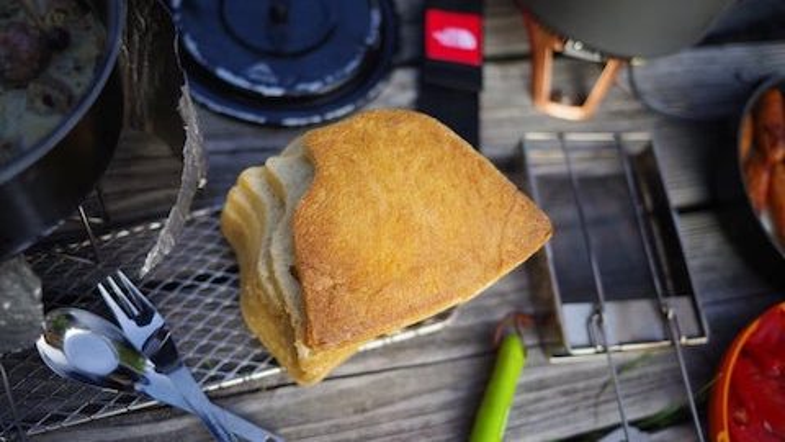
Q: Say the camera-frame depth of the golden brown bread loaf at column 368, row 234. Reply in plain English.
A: The camera is 0.819 meters from the golden brown bread loaf at column 368, row 234.
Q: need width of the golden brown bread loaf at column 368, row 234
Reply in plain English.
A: Just about 0.175 meters.
